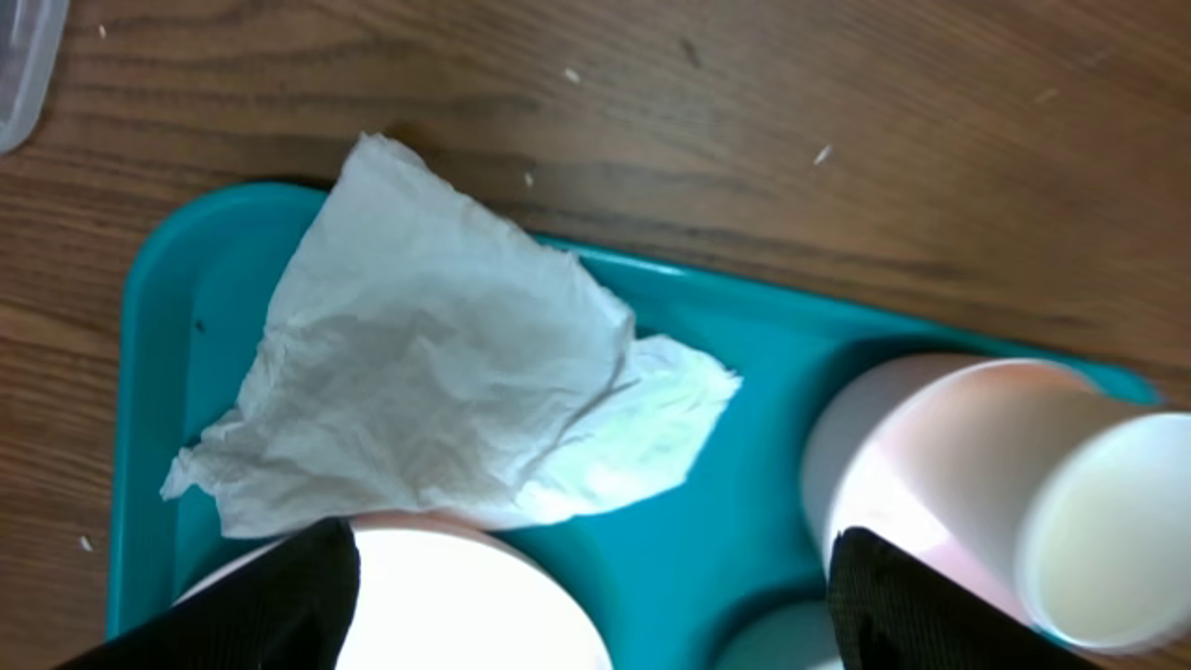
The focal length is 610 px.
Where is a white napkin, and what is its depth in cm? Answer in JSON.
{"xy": [456, 393], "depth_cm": 21.6}
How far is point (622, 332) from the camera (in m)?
0.214
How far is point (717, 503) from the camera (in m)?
0.258
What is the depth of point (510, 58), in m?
0.202
